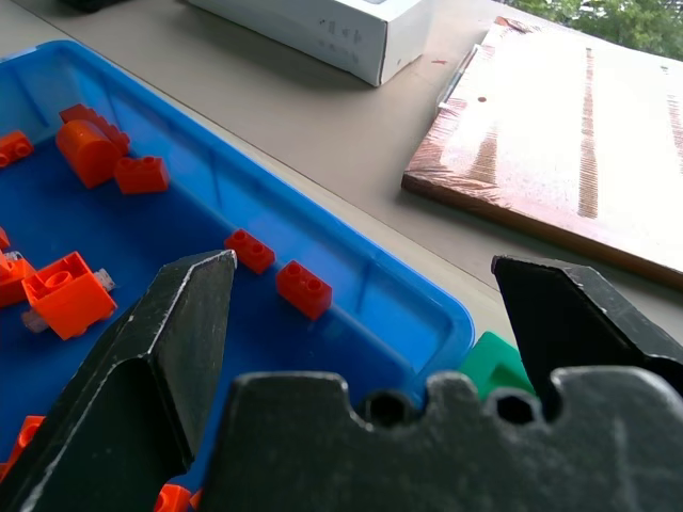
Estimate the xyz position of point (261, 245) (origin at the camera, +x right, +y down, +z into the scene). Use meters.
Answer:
(-0.044, -0.005, 0.248)

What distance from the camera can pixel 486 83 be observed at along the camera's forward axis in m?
0.37

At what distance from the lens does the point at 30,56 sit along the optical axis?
283 mm

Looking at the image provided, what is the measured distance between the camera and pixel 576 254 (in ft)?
0.91

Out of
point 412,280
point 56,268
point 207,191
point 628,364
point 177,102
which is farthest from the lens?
point 177,102

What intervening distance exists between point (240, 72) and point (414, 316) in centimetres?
30.4

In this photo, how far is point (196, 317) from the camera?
0.248 ft

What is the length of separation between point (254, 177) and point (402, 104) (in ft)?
0.66

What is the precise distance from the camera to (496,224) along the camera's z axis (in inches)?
11.44

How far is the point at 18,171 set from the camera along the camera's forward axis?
0.972ft

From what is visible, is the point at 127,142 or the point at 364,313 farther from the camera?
the point at 127,142

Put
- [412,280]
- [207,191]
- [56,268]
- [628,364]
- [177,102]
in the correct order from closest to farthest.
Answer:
[628,364] < [412,280] < [56,268] < [207,191] < [177,102]

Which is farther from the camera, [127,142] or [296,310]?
[127,142]

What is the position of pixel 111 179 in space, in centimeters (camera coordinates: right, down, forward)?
(-15.9, -5.3, 29.5)

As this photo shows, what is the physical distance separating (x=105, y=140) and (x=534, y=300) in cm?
28.7

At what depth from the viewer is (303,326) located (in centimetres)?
23.0

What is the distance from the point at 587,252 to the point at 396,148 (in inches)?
6.07

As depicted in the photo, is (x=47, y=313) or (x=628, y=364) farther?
(x=47, y=313)

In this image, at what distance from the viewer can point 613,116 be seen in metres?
0.35

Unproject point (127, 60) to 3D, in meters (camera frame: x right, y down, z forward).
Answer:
(-0.199, -0.186, 0.397)

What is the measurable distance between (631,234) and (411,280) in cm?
17.1

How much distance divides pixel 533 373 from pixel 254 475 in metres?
0.07

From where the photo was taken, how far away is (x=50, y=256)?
0.25 metres
